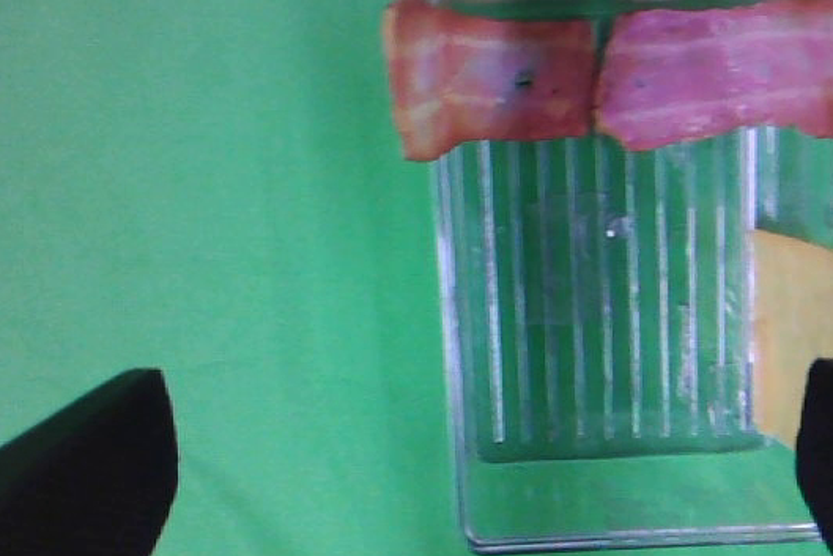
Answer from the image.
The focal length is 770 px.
Taken left-right from the claw, the cheese square at x=821, y=334 is located 0.113 meters to the right.
Projected onto the approach axis, the distance from the fingertips to the cheese square at x=821, y=334 comes to 0.127 meters.
